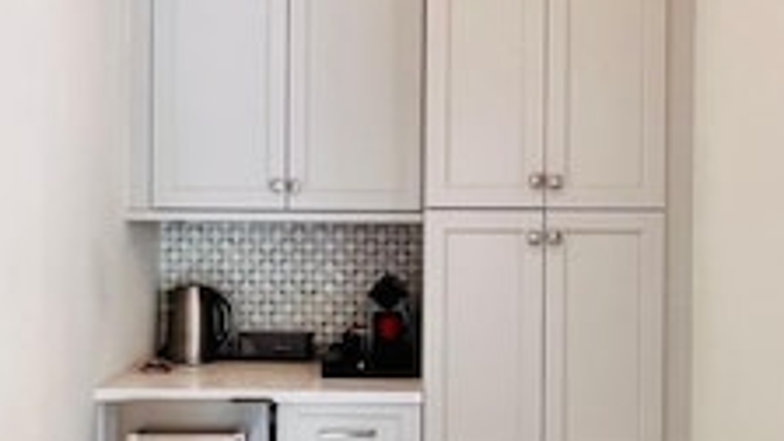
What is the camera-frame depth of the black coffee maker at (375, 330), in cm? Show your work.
Edge pixels: (388, 271), (388, 378)
Real size parallel to the image plane ≈ 31.3 cm
Size in the image = 378 - 271 = 107 px
Focal length ≈ 1120 px
Distance = focal length × real size / size in the image = 1120 × 31.3 / 107 = 327.6 cm
